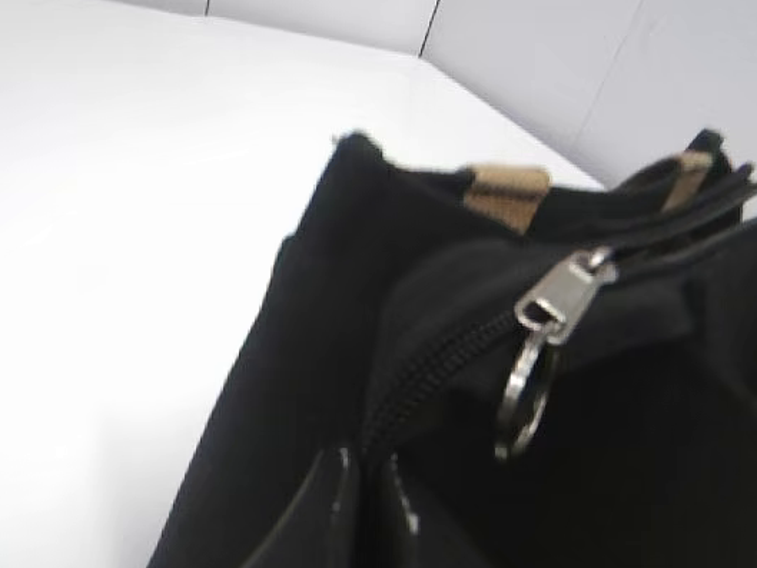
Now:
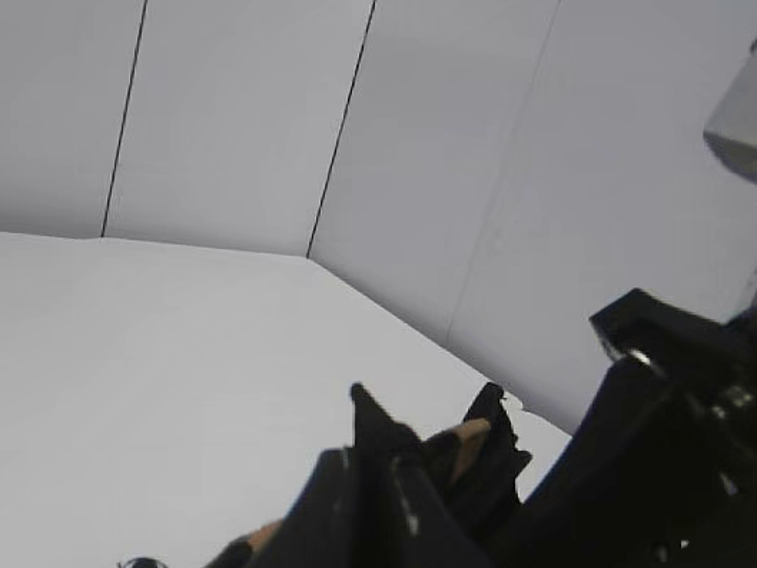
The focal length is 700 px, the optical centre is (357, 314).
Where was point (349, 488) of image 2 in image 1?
on the gripper
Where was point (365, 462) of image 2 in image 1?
on the gripper
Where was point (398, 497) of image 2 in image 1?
on the gripper
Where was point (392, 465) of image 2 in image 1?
on the gripper
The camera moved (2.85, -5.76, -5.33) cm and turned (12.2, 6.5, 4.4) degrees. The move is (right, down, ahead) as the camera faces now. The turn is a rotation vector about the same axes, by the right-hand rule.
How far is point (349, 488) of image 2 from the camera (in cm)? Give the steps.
Same point in image 1: it moves with the camera, so can't triangulate
Estimated depth ≈ 10.0 cm
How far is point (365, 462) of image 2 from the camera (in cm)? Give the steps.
Same point in image 1: it moves with the camera, so can't triangulate
Estimated depth ≈ 11.0 cm
